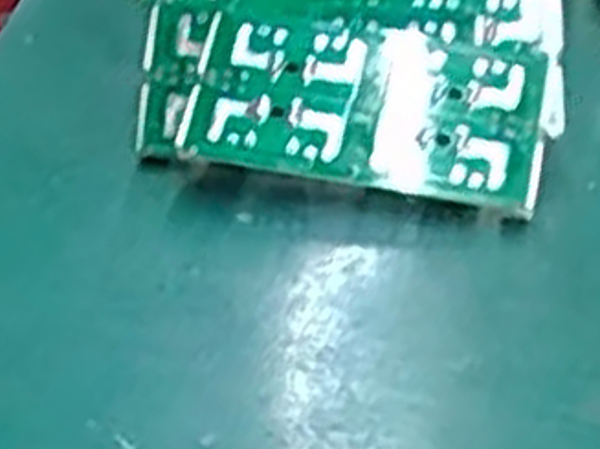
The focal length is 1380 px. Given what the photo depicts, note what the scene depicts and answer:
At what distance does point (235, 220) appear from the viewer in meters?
0.412

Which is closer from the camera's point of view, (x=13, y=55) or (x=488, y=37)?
(x=488, y=37)

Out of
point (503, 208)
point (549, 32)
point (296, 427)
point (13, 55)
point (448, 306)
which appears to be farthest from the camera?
point (13, 55)

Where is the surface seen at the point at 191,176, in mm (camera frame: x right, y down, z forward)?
(-35, -15, 444)

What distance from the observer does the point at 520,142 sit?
0.411 m

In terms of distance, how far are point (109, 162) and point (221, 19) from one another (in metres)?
0.060

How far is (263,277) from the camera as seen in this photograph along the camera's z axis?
0.383 meters

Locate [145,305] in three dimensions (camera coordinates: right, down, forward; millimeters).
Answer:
(-41, 22, 367)

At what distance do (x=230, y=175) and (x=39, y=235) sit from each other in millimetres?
66

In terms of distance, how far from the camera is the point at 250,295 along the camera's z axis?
37.5cm

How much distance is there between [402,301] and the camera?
372 mm

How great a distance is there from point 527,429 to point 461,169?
11.2 centimetres

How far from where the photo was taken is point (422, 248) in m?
0.398

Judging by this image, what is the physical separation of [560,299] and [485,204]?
0.050 m

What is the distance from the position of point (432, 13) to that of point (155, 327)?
14.5 centimetres

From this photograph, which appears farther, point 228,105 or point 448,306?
point 228,105

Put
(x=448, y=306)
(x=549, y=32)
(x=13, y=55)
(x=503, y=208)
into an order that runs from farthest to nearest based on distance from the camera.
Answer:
(x=13, y=55)
(x=549, y=32)
(x=503, y=208)
(x=448, y=306)

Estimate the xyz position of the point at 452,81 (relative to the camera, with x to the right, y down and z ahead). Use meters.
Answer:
(0.047, -0.044, 0.424)

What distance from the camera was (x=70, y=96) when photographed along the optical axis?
50.9 centimetres

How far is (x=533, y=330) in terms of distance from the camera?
0.353 meters

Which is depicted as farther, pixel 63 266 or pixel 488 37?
pixel 488 37

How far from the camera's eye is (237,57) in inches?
17.10

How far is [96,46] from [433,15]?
177 millimetres
